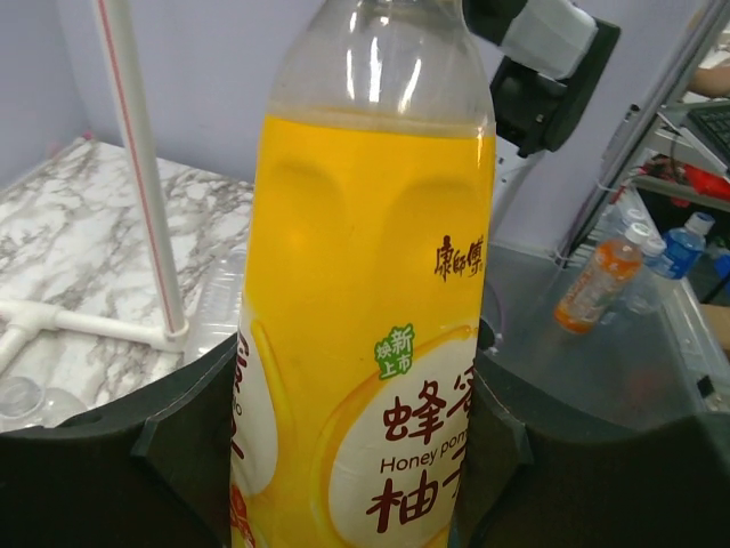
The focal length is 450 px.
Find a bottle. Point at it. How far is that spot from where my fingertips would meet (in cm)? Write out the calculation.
Where the fingertips would meet: pixel (348, 336), depth ≈ 14.9 cm
Bottle: pixel (363, 280), depth ≈ 7.9 cm
Forward = object depth − fingertip depth = 7.9 − 14.9 = -7.0 cm
Right of the fingertips ≈ 0.6 cm
Down from the fingertips ≈ -1.9 cm
Total distance = √(forward² + right² + down²) = √((-7.0)² + 0.6² + (-1.9)²) = 7.3 cm
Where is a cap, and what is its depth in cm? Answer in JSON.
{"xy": [700, 223], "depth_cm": 73.0}
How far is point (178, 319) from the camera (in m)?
0.57
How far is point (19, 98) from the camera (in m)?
0.78
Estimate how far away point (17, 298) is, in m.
0.63
